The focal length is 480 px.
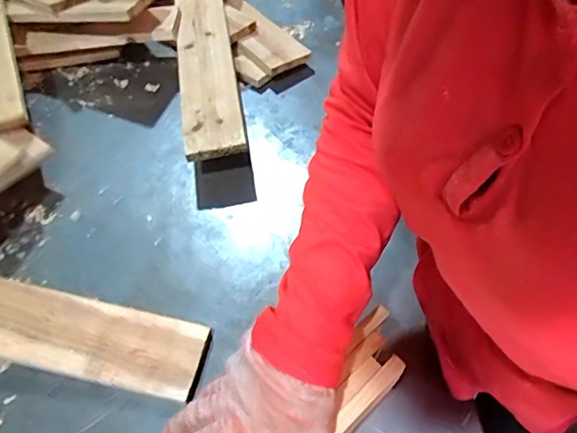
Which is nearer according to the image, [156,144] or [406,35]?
[406,35]

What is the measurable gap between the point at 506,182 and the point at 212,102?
0.516 metres

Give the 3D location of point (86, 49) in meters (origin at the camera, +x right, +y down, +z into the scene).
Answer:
(-0.313, -0.261, 0.785)

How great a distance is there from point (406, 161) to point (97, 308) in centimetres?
41.4

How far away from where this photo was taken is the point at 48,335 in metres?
0.517

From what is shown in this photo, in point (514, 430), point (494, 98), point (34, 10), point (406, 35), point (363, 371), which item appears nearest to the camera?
point (494, 98)

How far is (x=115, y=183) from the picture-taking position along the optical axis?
2.199 ft

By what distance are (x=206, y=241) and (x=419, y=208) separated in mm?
388

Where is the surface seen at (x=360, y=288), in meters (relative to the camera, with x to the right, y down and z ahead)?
(0.058, 0.059, 0.385)

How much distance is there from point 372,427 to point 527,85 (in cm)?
37.4

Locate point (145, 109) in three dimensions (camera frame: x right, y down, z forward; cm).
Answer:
(-21.7, -16.4, 76.1)

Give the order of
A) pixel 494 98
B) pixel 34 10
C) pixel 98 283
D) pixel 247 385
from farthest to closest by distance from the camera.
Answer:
pixel 34 10 → pixel 98 283 → pixel 247 385 → pixel 494 98

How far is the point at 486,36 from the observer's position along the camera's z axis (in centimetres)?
20.6

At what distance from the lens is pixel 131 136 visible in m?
0.721

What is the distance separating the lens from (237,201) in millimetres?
637

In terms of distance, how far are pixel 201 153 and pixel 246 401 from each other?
342 mm

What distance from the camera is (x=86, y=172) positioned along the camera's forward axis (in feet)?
2.251

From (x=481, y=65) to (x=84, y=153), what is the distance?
61.8 centimetres

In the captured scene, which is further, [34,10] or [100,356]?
[34,10]

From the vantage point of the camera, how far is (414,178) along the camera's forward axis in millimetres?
255

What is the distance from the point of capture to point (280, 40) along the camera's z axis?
0.790 metres

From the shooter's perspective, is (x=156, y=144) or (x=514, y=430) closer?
(x=514, y=430)

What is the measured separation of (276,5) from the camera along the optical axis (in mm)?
897
